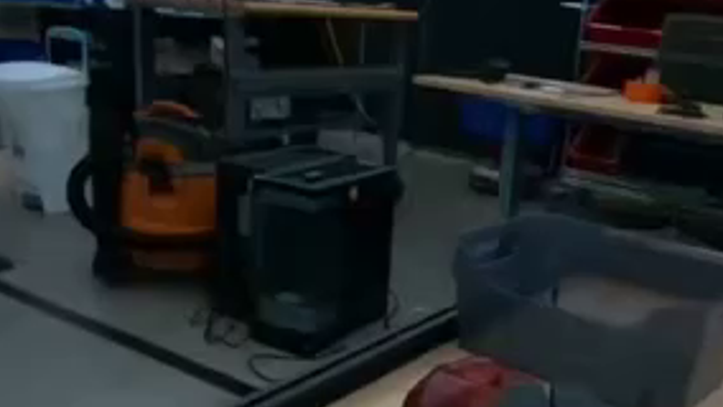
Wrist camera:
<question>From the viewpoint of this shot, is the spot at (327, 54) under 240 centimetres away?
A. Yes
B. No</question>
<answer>B. No</answer>
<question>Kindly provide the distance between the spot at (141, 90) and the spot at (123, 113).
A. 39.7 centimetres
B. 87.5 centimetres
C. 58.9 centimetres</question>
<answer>C. 58.9 centimetres</answer>
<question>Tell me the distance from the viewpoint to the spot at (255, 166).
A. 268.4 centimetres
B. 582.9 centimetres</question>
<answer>A. 268.4 centimetres</answer>
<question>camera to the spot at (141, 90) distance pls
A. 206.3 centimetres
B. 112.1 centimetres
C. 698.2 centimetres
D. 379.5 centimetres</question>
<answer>D. 379.5 centimetres</answer>
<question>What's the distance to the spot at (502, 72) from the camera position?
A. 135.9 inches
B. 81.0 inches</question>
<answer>A. 135.9 inches</answer>
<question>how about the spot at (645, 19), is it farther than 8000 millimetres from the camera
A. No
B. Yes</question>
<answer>A. No</answer>
